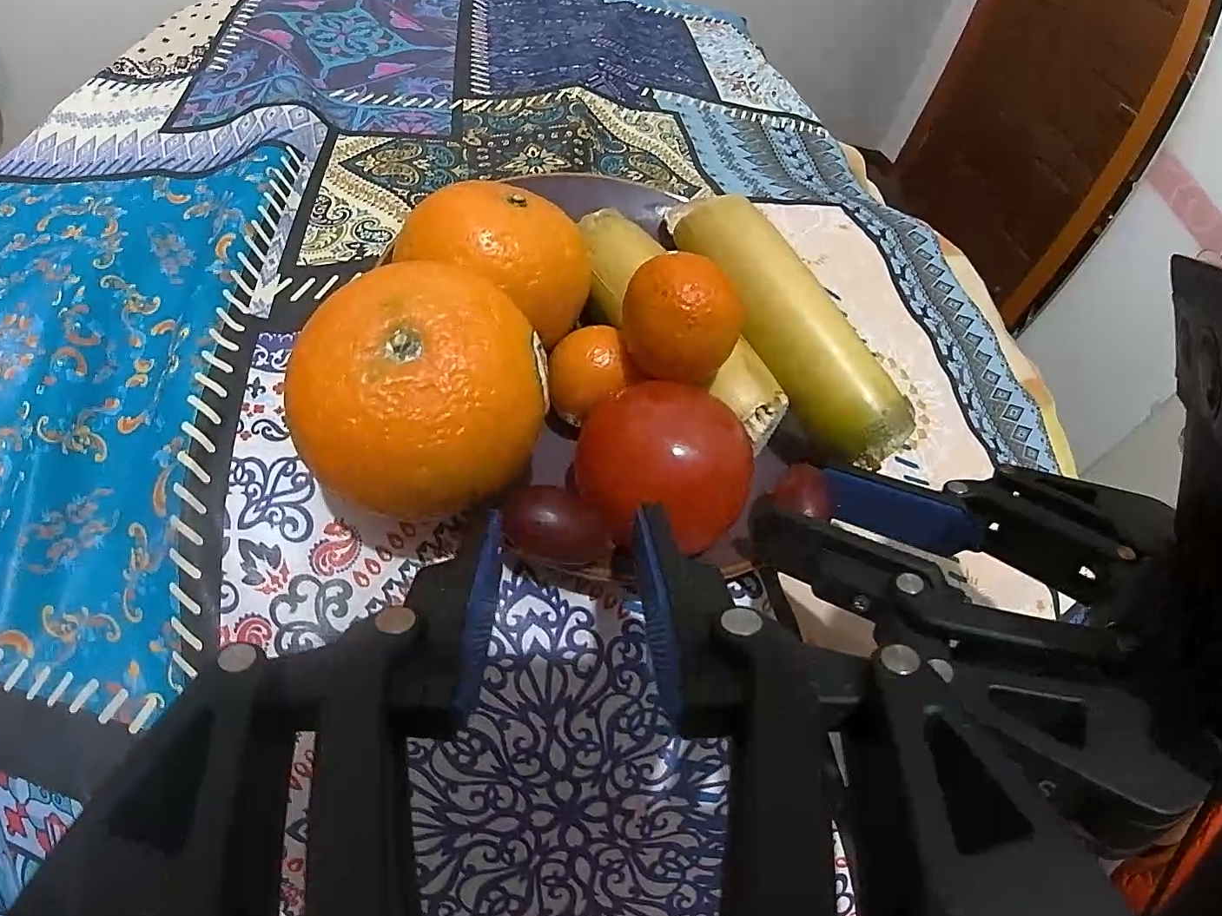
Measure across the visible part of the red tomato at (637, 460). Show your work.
Actual span: about 4.8 cm
Opposite edges: (576, 448), (751, 484)
Apparent span = sqrt((751 - 576)^2 + (484 - 448)^2) = 179 px
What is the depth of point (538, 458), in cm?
16.7
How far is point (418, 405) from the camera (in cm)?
10.2
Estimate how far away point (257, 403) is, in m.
0.153
